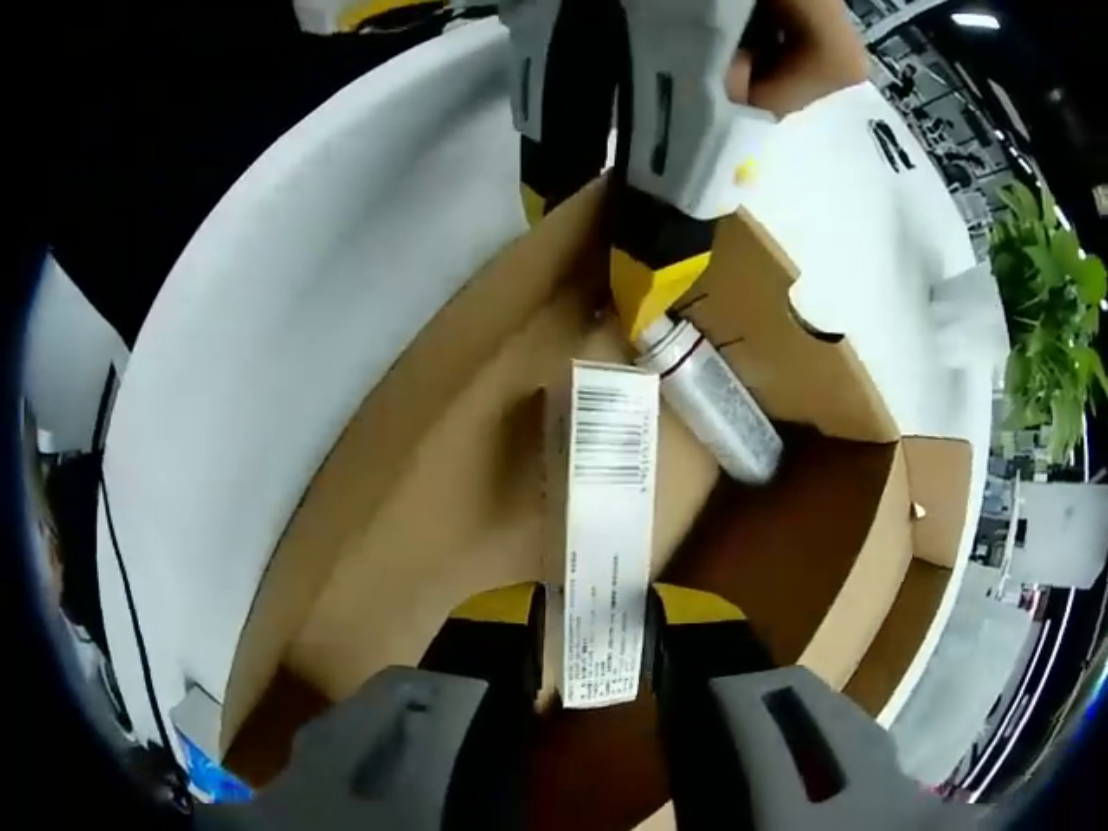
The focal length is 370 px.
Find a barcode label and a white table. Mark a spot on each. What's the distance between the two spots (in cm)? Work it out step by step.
Barcode label: at (608, 437), depth ≈ 10.5 cm
White table: at (277, 364), depth ≈ 13.1 cm
Offset across the image ≈ 15.8 cm
Depth offset = 13.1 - 10.5 = 2.6 cm
Distance = √(offset across the image² + depth offset²) = √(15.8² + 2.6²) = 16.0 cm
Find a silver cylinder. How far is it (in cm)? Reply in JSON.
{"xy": [714, 411], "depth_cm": 15.9}
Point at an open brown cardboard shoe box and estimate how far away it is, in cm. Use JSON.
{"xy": [416, 520], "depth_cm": 14.8}
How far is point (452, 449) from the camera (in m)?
0.15
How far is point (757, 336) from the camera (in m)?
0.14
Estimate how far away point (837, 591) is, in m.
0.10
